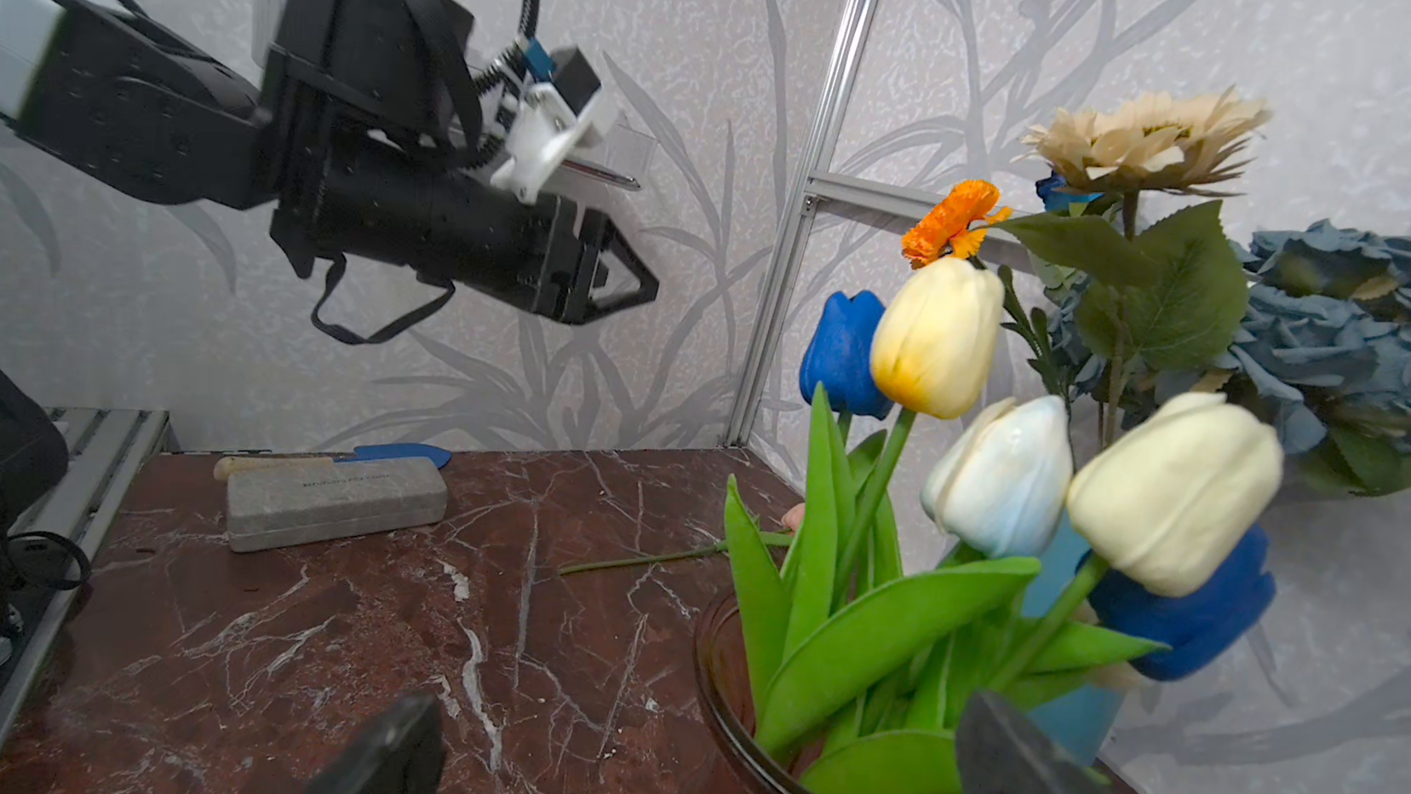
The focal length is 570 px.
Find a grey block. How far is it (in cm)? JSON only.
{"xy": [291, 503], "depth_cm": 46.8}
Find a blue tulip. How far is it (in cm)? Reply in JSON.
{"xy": [836, 354], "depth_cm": 19.0}
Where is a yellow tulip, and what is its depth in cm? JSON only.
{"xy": [938, 326], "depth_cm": 16.6}
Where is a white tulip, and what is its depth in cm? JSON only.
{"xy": [1166, 500], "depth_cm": 13.1}
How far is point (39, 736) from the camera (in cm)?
30.4
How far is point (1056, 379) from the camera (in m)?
0.421
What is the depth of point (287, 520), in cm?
46.5
